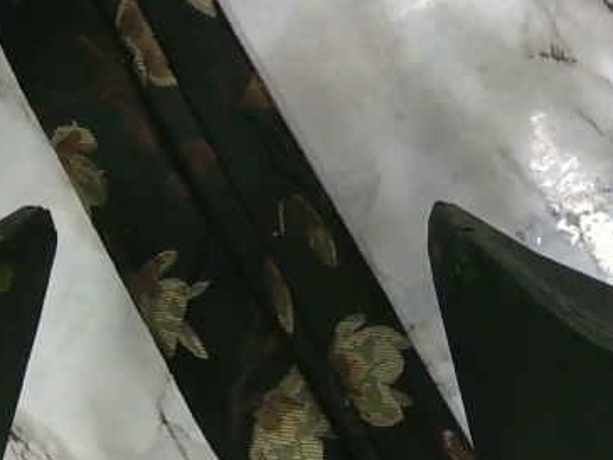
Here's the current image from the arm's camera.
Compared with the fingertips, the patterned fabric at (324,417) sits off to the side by 2.1 cm to the right.
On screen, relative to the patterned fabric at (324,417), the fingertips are higher.
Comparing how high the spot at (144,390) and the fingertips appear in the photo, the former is lower.
